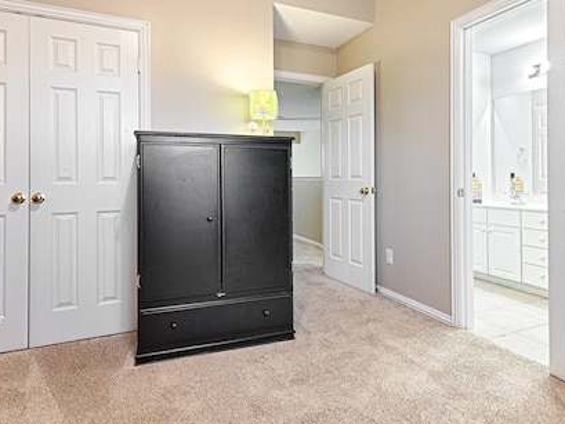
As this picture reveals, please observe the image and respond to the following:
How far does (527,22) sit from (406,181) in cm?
189

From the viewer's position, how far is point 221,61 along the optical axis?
9.78 feet

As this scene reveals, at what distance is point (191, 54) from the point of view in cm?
289

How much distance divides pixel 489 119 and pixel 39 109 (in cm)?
442

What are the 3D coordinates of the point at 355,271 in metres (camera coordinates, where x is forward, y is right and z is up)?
(3.84, 0.70, -0.55)

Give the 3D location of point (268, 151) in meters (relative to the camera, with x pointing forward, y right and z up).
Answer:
(2.57, -0.09, 0.40)

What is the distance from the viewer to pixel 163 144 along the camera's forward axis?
2341 millimetres

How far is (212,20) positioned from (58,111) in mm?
1253

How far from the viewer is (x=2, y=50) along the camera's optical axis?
2425mm

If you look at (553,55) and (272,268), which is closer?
(553,55)

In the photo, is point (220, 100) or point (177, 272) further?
point (220, 100)

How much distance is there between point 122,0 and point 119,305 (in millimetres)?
2081

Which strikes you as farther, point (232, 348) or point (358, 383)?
point (232, 348)

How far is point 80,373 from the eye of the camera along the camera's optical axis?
226cm

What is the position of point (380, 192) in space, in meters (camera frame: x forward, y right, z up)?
(3.59, 0.89, 0.18)

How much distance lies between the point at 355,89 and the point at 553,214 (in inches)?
84.8

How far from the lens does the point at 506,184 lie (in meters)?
4.38

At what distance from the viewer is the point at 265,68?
3140mm

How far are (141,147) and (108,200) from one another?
25.2 inches

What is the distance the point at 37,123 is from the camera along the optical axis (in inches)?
99.7

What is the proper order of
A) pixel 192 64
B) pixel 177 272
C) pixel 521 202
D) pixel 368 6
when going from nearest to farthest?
1. pixel 177 272
2. pixel 192 64
3. pixel 368 6
4. pixel 521 202

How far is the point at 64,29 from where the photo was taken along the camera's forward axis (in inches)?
101

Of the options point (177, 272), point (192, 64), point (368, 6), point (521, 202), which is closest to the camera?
point (177, 272)
